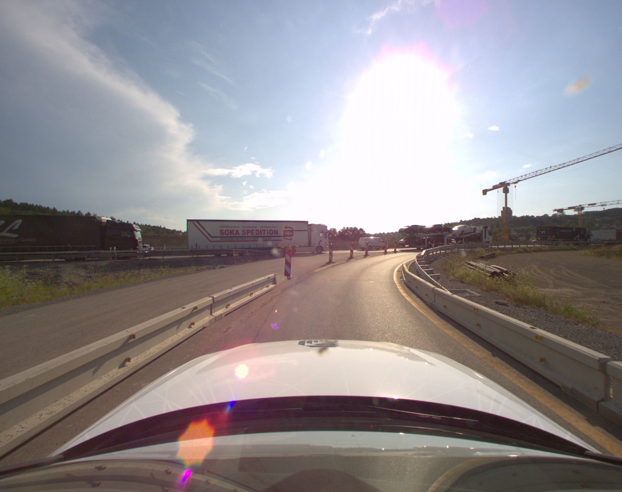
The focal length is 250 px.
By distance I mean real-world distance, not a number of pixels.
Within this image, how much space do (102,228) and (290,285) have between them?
2378 centimetres

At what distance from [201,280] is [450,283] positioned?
1030cm

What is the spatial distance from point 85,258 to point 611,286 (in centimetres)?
3508

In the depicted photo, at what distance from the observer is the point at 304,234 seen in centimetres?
3069

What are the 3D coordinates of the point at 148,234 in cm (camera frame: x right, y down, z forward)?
(-3073, -219, 4716)

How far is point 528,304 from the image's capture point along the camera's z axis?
6.78 metres

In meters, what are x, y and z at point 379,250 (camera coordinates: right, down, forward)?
(10.27, 0.67, 36.69)

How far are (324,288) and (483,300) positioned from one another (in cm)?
479

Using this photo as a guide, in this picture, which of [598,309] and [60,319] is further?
[598,309]

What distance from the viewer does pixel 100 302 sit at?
252 inches

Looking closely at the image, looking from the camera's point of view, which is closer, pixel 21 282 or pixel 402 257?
pixel 21 282

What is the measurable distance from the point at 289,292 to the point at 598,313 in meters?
9.33

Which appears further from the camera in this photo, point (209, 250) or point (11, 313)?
point (209, 250)

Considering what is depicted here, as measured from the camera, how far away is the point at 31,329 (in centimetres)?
441

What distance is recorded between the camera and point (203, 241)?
87.0ft

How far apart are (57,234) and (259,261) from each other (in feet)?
59.0

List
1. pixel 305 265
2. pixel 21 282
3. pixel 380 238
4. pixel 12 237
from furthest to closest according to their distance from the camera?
pixel 380 238 → pixel 12 237 → pixel 305 265 → pixel 21 282

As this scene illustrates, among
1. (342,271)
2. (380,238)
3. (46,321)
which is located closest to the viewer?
(46,321)

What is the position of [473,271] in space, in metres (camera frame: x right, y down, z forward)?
(7.31, 1.13, 10.92)

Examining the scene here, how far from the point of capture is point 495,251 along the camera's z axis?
3138 centimetres

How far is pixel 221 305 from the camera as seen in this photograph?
17.7 feet

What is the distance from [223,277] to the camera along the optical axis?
11.1 metres

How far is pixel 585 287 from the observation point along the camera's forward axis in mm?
12075
